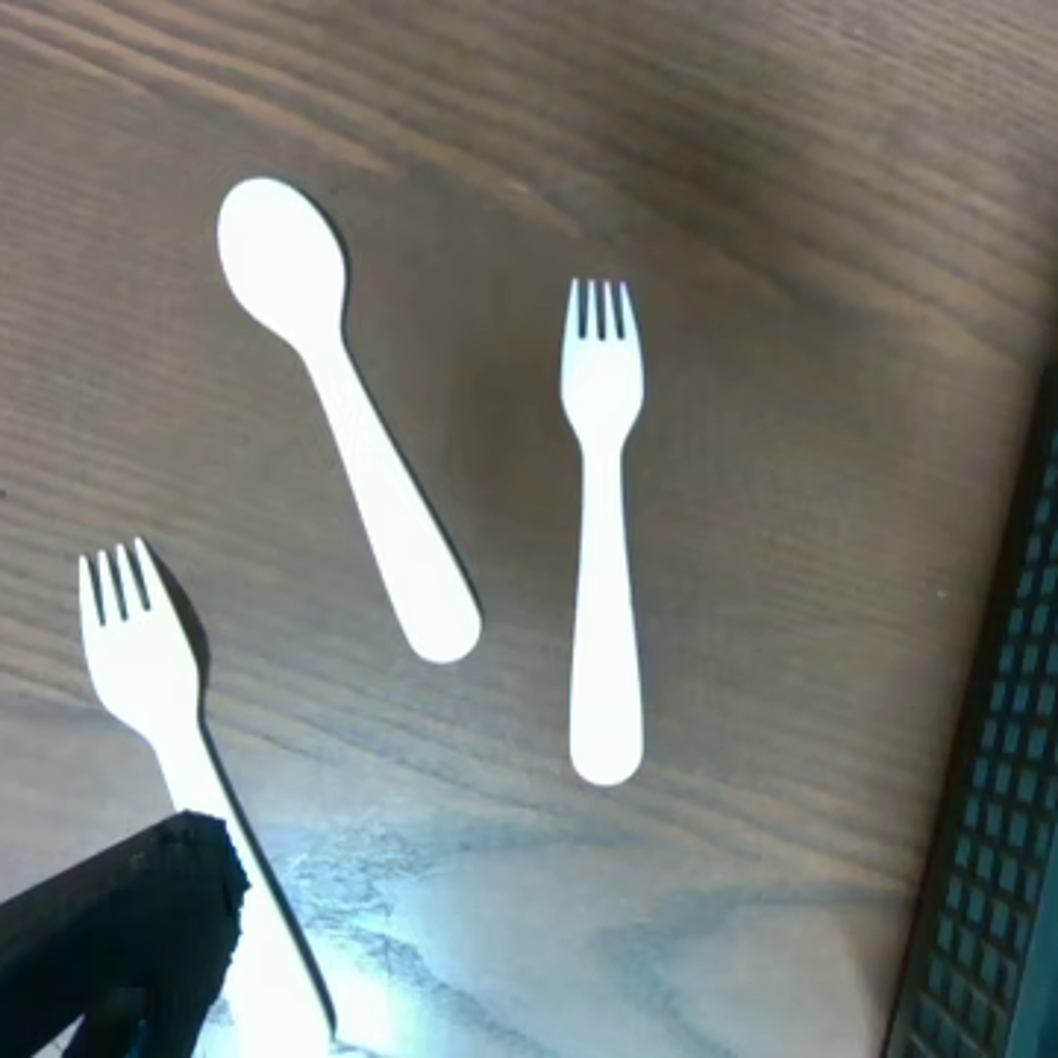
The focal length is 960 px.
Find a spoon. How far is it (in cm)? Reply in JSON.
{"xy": [286, 265], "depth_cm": 29.3}
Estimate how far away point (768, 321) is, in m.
0.321
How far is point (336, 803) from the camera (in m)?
0.281
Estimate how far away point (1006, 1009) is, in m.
0.241
